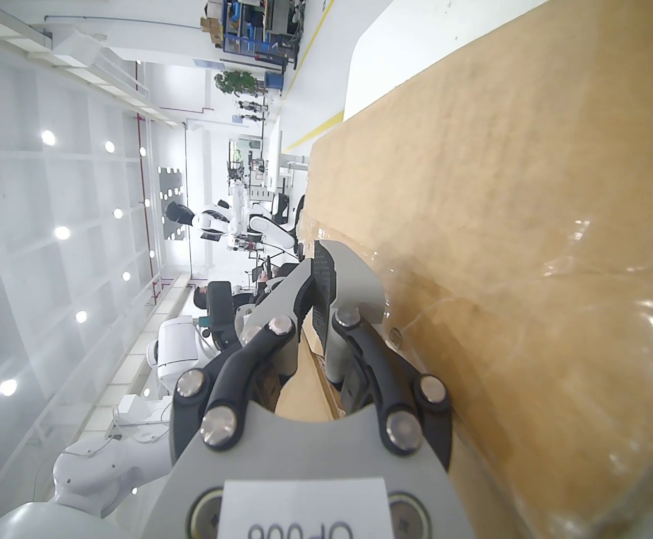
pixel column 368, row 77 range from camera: 500mm
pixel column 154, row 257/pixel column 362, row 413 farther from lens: pixel column 154, row 257
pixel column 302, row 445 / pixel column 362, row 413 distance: 17mm
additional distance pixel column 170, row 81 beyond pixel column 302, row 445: 5702mm
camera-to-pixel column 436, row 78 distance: 90mm
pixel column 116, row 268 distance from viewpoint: 5642mm
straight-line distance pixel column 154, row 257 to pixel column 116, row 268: 1370mm
